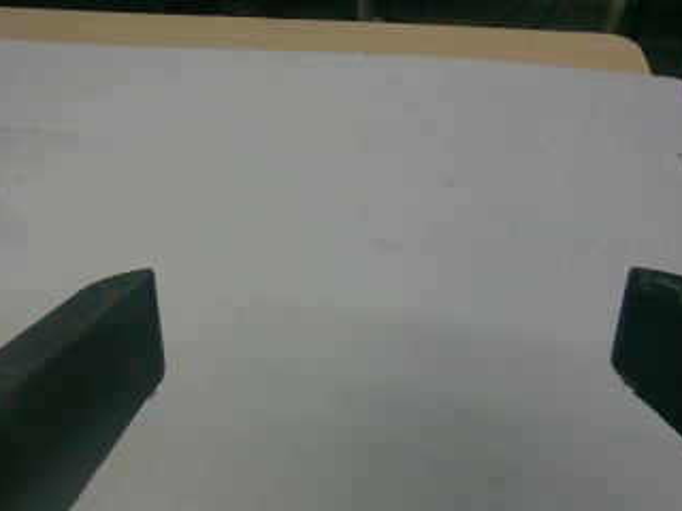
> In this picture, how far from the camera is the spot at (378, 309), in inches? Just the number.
7.6
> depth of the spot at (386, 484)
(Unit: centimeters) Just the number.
15.2
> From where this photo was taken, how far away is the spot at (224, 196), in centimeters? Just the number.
24.1
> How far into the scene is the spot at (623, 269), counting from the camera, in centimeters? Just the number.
19.9
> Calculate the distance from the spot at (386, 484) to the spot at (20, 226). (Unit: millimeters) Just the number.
218
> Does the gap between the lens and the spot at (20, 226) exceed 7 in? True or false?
True
